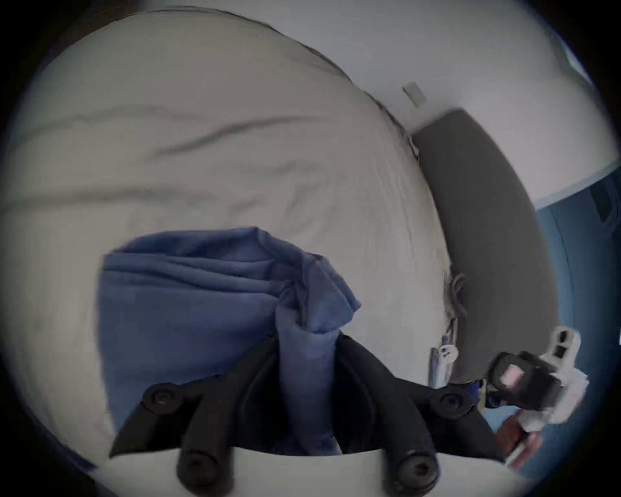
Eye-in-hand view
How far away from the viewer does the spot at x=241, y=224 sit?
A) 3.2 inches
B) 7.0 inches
B
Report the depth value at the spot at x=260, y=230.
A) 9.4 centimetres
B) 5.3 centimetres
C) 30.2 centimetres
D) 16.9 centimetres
D
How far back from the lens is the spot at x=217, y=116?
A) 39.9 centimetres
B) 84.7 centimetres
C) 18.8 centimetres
C
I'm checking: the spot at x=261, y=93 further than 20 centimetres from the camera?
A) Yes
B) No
A
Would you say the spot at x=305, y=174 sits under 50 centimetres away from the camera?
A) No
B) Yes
B
